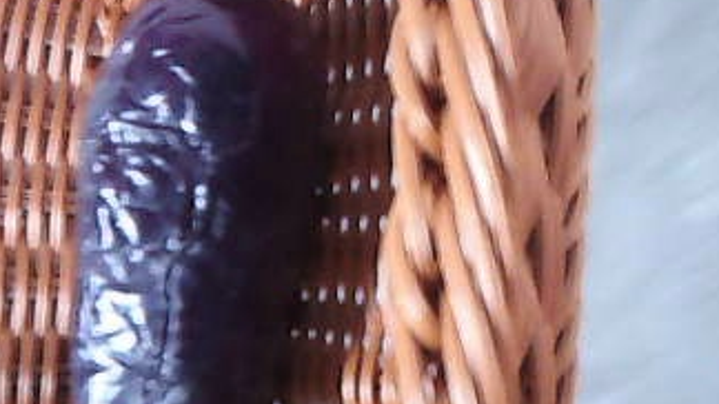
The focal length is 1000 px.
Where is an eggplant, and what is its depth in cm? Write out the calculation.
Location: (200, 152)
Edge pixels: (79, 312), (287, 324)
Span in the image = √((287 − 79)² + (324 − 312)²) = 208 px
Actual span ≈ 4.0 cm
Depth = focal length × actual span / span in the image = 1000 × 4.0 / 208 = 19.2 cm
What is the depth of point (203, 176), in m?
0.186
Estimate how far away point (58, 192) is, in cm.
25.5
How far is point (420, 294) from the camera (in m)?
0.109
